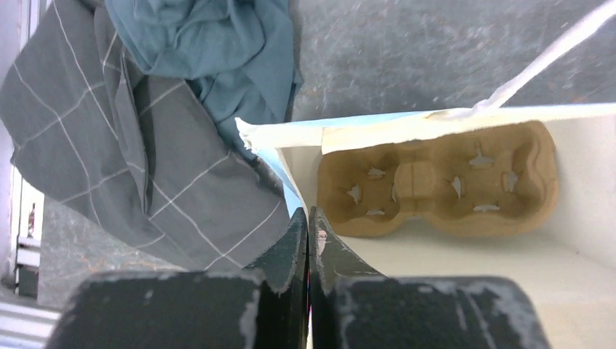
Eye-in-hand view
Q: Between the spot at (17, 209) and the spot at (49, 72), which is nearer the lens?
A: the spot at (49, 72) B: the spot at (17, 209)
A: A
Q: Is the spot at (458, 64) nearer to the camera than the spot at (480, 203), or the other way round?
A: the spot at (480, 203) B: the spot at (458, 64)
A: A
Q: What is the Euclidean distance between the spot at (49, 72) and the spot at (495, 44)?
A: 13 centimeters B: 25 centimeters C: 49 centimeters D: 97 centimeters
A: C
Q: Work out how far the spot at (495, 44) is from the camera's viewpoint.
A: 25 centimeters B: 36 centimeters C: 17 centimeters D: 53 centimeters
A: B
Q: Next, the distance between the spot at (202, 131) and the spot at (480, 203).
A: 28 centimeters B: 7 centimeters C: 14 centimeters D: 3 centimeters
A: A
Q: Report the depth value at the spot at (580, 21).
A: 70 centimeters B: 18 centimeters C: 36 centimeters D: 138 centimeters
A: C
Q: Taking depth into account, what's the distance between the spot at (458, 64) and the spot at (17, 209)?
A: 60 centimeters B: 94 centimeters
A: A
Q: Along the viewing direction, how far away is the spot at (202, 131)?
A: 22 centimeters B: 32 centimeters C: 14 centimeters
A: B
